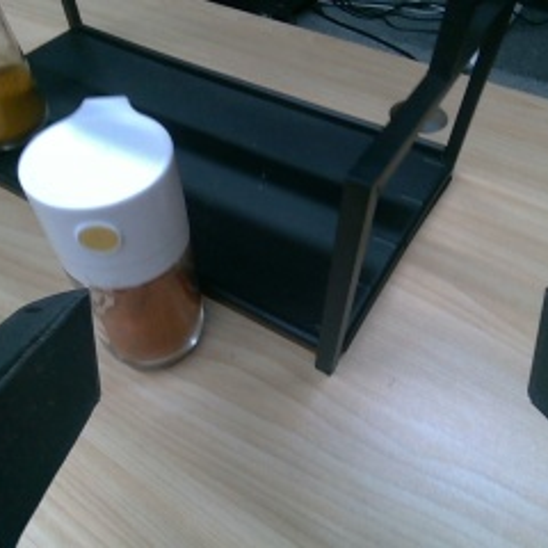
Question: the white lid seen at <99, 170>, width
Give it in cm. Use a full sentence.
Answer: The white lid seen at <99, 170> is roughly 5.4 centimeters across.

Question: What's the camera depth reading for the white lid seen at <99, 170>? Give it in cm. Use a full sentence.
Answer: The white lid seen at <99, 170> is at a depth of 18.4 centimeters.

